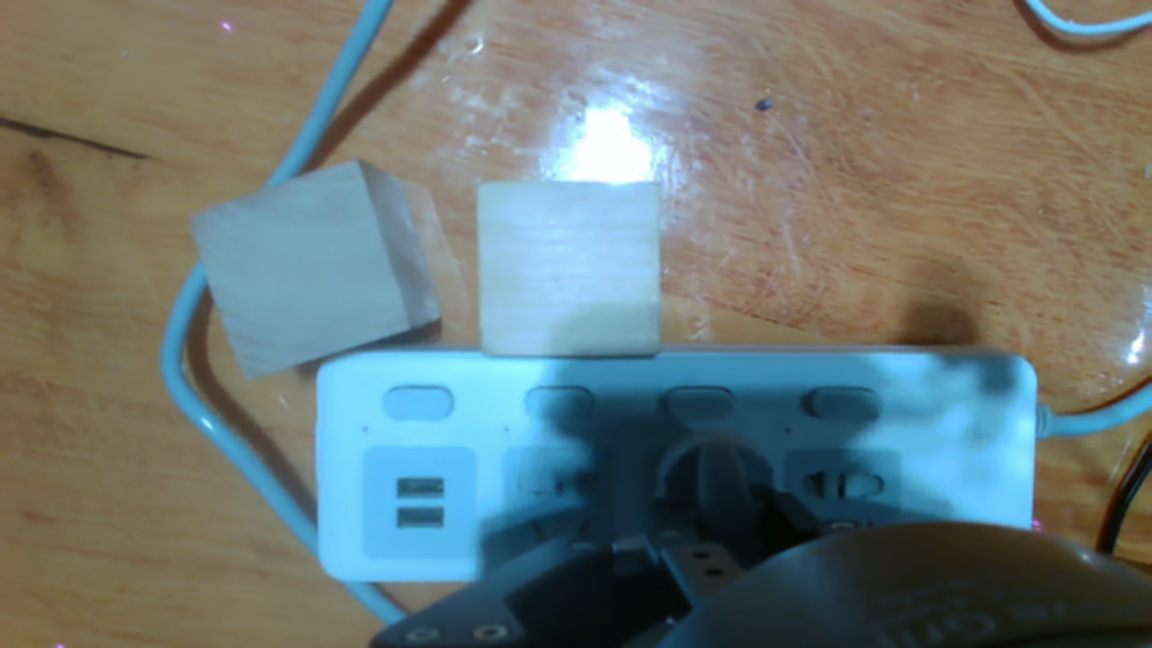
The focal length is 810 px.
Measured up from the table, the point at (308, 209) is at 5.0 cm.
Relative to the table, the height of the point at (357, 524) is 3.2 cm.
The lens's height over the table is 27.2 cm.
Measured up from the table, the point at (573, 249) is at 5.1 cm.
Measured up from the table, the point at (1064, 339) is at 0.0 cm.
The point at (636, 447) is 3.4 cm above the table.
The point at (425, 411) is 3.2 cm above the table.
